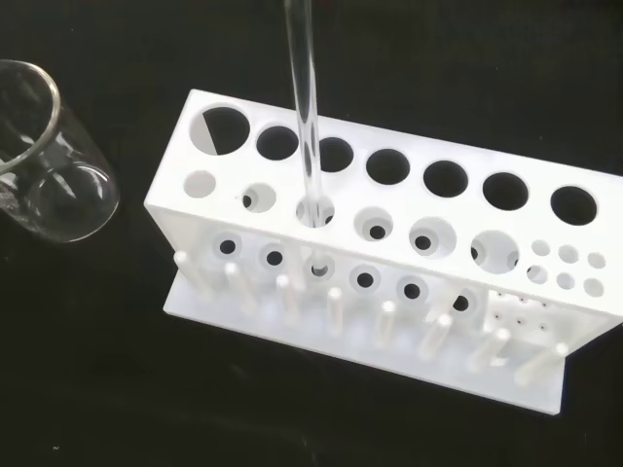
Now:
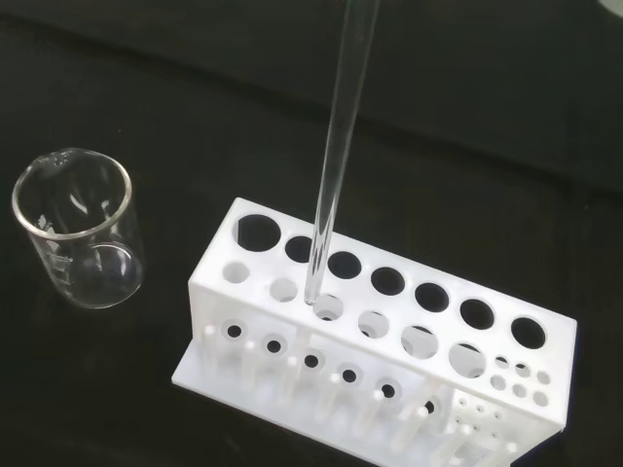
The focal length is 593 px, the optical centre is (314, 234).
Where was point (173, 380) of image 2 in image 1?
[166, 311]
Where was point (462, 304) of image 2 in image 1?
[486, 181]
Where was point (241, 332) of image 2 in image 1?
[236, 246]
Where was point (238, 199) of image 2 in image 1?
[193, 92]
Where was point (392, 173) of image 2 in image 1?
[398, 27]
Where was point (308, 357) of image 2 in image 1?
[312, 267]
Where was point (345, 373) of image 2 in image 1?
[360, 277]
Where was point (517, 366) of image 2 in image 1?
[561, 250]
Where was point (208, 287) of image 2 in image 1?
[168, 207]
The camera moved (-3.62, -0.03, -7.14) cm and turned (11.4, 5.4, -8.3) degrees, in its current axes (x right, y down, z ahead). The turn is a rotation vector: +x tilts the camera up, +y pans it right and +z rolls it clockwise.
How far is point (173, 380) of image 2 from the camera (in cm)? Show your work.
Same point in image 1: (166, 311)
Lens distortion: small
Corrected for the turn = (166, 311) rotated by (-11.4, -5.4, 8.3) degrees = (78, 411)
Disparity in x = 78 - 173 = -95 px
Pixels from centre = 78 - 314 = -236 px
Depth = (focal length × move right - pixels from centre × move ahead) / disparity = (593 × (-3.62) - (-236) × (-7.14)) / (-95) = (-2146.66 - 1685.04) / (-95) = -3831.7 / (-95) = 40.3 cm
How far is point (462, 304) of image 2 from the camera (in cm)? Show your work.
Same point in image 1: (486, 181)
Lens distortion: small
Corrected for the turn = (486, 181) rotated by (-11.4, -5.4, 8.3) degrees = (425, 320)
Disparity in x = 425 - 462 = -37 px
Pixels from centre = 425 - 314 = 111 px
Depth = (focal length × move right - pixels from centre × move ahead) / disparity = (593 × (-3.62) - 111 × (-7.14)) / (-37) = (-2146.66 - (-792.54)) / (-37) = -1354.12 / (-37) = 36.6 cm
